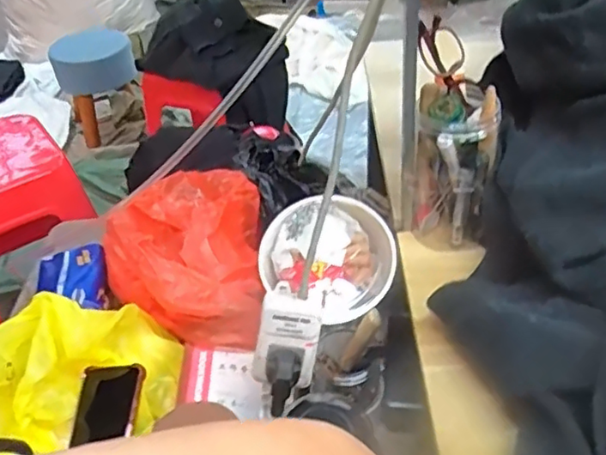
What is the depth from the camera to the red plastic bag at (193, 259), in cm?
77.5
